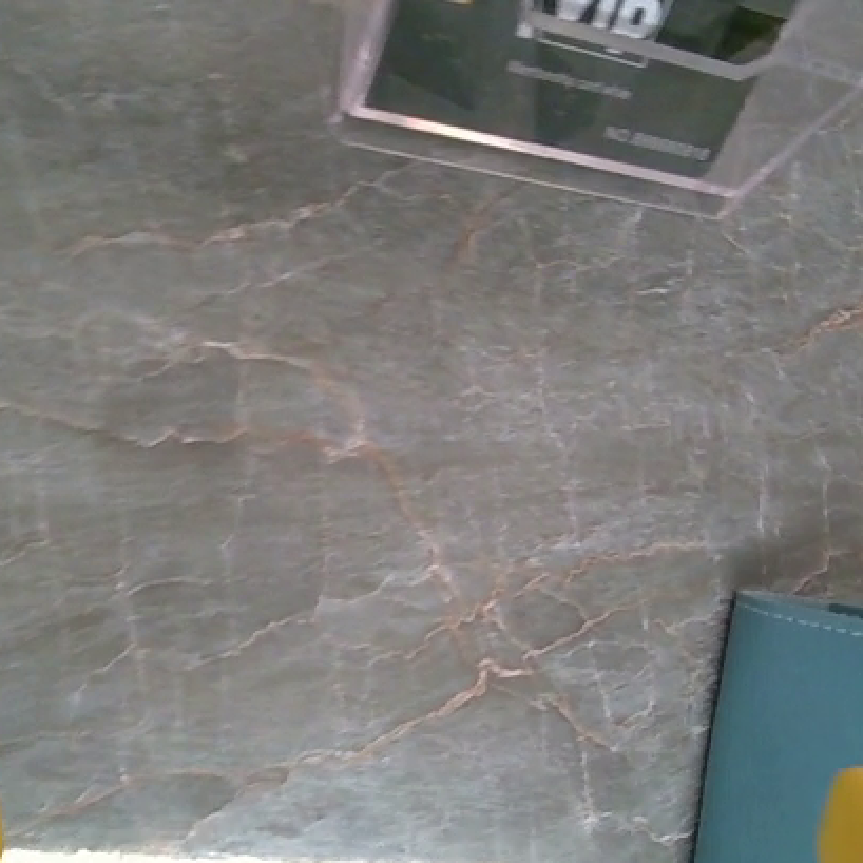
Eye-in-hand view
What forward distance along the gripper's axis separates the fingertips from the card holder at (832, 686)? Round it. -> 9 cm
What side-to-side motion aligns the claw with the card holder? Round it. -> right by 10 cm
